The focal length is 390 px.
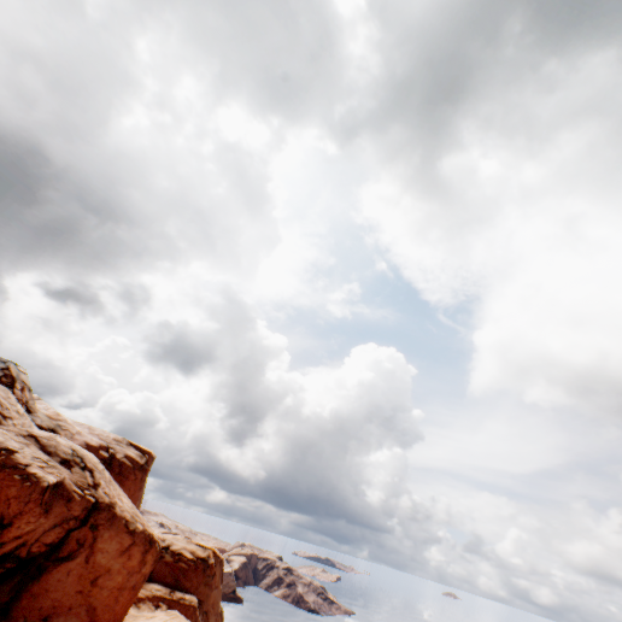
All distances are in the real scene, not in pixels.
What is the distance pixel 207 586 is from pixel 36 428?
31500 millimetres

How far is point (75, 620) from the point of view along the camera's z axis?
83.5 feet

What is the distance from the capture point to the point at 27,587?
24000 mm

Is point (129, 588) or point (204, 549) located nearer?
point (129, 588)

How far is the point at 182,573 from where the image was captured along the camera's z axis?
44.7 metres

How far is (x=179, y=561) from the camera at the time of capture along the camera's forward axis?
45210 mm

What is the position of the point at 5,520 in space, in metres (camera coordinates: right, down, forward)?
(-17.19, 12.05, 22.42)

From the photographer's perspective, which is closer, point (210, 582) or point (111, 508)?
point (111, 508)

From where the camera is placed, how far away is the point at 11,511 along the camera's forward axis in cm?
2262

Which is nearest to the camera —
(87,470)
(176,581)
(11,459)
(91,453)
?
(11,459)

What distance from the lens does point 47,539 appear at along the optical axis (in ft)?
79.7

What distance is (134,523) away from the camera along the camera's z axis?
3011 cm

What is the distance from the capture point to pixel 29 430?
28.3 m

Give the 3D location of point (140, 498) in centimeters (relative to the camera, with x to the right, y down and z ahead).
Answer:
(-1796, 2032, 4125)

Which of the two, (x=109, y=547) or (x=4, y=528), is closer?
(x=4, y=528)

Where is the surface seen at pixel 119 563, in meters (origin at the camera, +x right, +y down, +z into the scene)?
(-13.95, 18.86, 28.35)

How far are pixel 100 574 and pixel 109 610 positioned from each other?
9.04 ft

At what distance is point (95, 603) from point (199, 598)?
75.4 ft

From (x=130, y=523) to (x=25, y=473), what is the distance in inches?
368

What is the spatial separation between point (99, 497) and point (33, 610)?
6871 mm

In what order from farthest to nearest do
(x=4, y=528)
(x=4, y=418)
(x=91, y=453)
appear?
(x=91, y=453)
(x=4, y=418)
(x=4, y=528)

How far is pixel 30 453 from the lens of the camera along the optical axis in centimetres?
2589

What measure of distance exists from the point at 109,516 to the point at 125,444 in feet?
39.7
